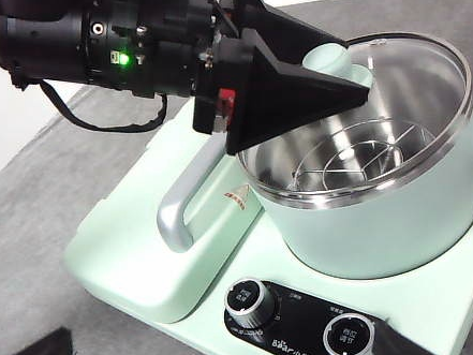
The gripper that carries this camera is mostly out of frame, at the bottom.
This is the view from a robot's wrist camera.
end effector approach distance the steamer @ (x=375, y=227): 0.17 meters.
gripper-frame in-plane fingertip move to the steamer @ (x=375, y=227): Right 0.09 meters, then down 0.04 meters.
